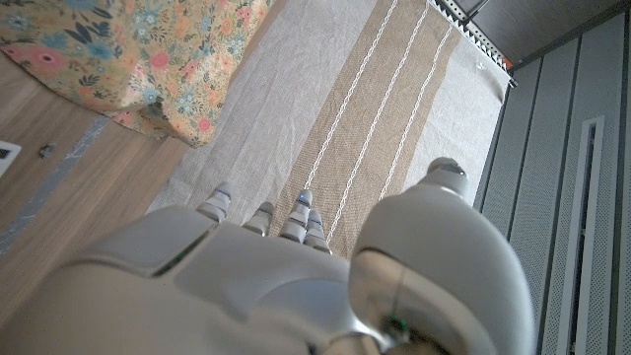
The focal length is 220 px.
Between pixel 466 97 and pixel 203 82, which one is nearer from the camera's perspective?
pixel 203 82

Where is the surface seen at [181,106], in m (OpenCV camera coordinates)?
(-0.197, -0.103, 0.312)

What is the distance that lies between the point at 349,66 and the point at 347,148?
242 millimetres

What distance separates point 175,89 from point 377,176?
52.0cm

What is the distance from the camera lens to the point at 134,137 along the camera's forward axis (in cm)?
31.2

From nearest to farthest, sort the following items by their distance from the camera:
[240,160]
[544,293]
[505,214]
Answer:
[240,160]
[544,293]
[505,214]

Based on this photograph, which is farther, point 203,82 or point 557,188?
point 557,188

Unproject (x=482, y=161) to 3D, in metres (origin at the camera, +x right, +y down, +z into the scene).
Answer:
(0.586, -0.079, 0.790)

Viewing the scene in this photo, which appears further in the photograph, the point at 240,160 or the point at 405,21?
the point at 405,21

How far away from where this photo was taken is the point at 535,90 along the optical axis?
4.925 feet

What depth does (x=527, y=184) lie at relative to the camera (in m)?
1.27

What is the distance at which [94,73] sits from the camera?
0.590 ft

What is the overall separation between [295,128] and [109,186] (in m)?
0.39

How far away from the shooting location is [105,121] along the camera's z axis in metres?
0.25

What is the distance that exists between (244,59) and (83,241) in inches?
18.57

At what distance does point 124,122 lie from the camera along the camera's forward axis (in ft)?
0.89

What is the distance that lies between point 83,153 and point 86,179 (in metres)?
0.04

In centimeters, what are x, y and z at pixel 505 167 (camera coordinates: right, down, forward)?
(120.5, -10.8, 142.5)

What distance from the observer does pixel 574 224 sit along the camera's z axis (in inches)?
41.35

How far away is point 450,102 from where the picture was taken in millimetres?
779

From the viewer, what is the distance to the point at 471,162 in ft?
2.54

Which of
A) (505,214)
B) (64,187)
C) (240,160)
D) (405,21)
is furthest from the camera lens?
(505,214)

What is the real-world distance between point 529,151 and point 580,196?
36.4cm
